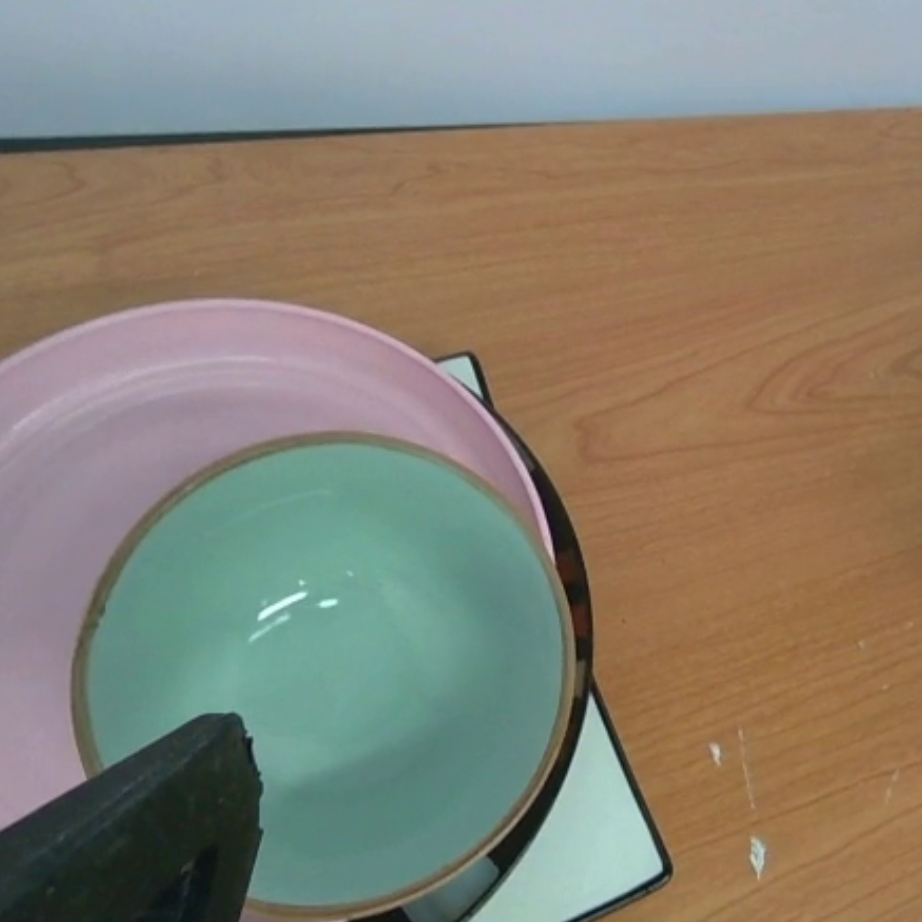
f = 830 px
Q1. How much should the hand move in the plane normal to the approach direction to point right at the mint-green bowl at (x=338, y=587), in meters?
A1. Left by 0.076 m, down by 0.063 m

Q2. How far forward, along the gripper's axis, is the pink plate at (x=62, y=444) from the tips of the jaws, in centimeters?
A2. 16.6 cm

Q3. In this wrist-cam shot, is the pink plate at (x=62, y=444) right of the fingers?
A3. Nope

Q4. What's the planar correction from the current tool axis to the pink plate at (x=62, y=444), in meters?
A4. Left by 0.171 m, down by 0.033 m

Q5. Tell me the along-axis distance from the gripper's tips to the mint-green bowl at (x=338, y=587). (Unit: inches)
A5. 5.2 in

